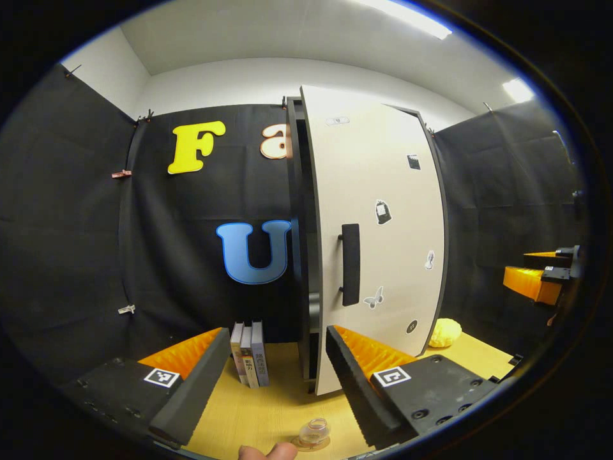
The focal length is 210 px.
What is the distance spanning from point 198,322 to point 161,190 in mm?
744

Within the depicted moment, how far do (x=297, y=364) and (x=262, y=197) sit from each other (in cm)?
81.3

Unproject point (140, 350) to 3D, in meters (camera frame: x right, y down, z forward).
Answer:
(-0.771, 0.675, 0.564)

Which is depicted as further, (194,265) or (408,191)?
(194,265)

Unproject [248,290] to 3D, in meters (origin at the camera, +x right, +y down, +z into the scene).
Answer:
(-0.247, 0.301, 0.830)

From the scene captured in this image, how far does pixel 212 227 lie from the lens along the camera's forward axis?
0.805 meters

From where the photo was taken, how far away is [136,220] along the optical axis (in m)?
0.697

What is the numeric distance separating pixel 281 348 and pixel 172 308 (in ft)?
1.826

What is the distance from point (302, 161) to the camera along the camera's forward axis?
42.0 cm

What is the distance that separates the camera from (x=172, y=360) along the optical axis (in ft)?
0.247

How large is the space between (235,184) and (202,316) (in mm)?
713

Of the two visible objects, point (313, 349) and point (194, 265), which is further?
point (194, 265)

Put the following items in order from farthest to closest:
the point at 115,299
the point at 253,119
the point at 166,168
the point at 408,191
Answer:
1. the point at 253,119
2. the point at 166,168
3. the point at 115,299
4. the point at 408,191

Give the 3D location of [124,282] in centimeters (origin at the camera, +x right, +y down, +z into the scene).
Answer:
(-80.9, 27.6, 62.0)

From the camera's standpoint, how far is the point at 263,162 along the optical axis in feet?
2.855

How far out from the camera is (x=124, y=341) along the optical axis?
491 mm

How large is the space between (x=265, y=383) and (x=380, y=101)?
1.763 m

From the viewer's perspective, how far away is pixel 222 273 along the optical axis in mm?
810

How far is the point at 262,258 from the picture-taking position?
843 millimetres

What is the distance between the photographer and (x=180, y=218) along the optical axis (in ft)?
2.548

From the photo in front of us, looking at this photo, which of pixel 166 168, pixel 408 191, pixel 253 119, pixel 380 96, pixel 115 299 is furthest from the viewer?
pixel 380 96

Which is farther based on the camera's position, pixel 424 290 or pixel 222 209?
pixel 222 209

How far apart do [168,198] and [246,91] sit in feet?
2.682
